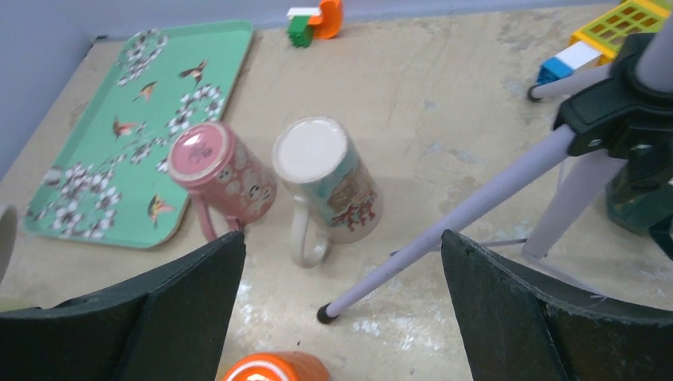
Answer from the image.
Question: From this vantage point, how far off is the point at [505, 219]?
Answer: 37.8 cm

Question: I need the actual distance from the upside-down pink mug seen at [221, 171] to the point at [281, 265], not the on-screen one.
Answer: 13.5 cm

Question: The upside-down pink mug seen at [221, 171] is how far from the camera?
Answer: 36.9 cm

